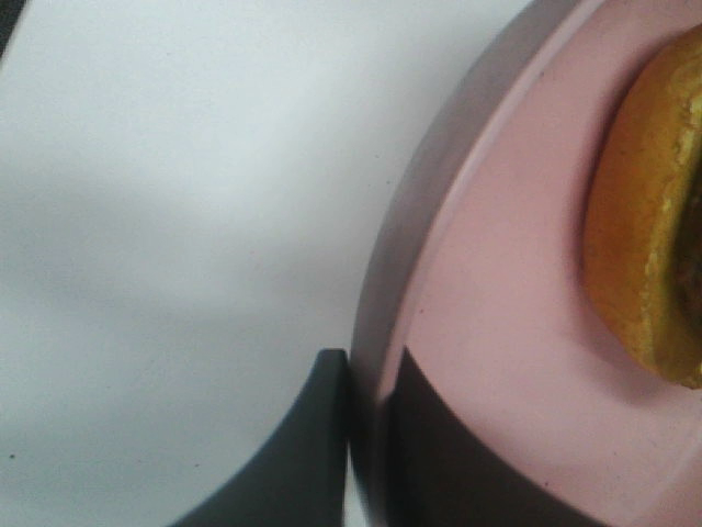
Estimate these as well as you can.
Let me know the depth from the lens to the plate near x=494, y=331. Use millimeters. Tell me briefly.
The plate near x=494, y=331 sits 136 mm from the camera.
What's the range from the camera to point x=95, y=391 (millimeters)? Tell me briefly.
Point x=95, y=391 is at a depth of 182 mm.
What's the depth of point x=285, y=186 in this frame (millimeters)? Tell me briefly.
From the lens, point x=285, y=186 is about 189 mm away.
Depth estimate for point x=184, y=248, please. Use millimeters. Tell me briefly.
The distance between the lens and point x=184, y=248 is 181 mm.
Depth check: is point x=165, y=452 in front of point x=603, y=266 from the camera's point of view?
No.
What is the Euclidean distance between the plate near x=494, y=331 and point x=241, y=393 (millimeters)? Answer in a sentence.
distance from the plate near x=494, y=331 to point x=241, y=393 is roughly 103 mm
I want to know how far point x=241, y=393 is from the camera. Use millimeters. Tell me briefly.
The camera depth at point x=241, y=393 is 199 mm.
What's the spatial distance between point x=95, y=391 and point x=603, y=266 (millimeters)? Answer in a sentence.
Point x=603, y=266 lies at a distance from point x=95, y=391 of about 160 mm.
